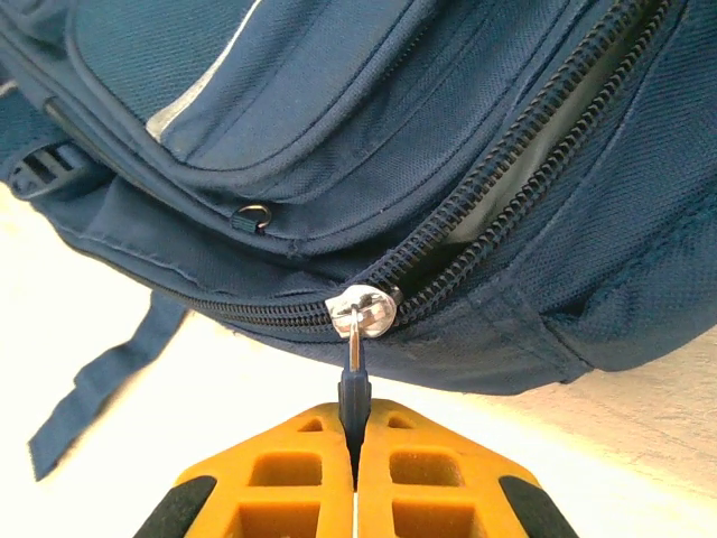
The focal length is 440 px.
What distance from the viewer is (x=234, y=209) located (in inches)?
5.12

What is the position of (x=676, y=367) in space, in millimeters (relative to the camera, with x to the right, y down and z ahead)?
(91, 29, 125)

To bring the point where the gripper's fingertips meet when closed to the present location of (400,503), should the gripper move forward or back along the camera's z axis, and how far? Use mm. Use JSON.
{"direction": "back", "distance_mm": 36}

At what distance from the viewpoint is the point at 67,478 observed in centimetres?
23.2

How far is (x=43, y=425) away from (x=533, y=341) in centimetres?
27.4

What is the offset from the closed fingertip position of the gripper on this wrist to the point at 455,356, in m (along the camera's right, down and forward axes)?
(0.021, -0.014, 0.004)

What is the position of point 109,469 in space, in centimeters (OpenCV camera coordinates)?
(-12.4, 10.2, 22.0)

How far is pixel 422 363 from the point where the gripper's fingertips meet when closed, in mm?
20

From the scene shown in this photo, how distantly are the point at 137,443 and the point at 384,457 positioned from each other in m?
0.193

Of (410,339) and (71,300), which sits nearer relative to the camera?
(410,339)

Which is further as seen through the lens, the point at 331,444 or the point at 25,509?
the point at 25,509

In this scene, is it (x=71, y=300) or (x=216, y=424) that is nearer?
(x=216, y=424)

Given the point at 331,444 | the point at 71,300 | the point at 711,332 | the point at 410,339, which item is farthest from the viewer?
the point at 71,300

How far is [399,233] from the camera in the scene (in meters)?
0.107

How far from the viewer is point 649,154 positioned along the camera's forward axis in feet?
0.280

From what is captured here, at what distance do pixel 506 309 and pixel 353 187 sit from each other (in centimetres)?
4.7

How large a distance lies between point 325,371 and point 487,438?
2.59 inches

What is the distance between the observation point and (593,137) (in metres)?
0.085

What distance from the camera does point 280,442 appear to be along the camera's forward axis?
0.074 m

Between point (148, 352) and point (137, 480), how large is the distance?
60 mm

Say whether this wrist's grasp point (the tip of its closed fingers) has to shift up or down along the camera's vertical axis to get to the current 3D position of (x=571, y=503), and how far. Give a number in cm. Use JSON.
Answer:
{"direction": "down", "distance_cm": 3.6}

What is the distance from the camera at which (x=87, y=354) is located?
248 mm

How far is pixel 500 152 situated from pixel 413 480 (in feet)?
0.203

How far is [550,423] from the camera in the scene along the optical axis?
13.6cm

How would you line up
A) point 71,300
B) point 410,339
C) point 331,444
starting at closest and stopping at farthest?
1. point 331,444
2. point 410,339
3. point 71,300

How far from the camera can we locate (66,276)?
0.274 m

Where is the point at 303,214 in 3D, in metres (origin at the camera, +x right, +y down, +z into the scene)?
(-0.014, -0.014, 0.119)
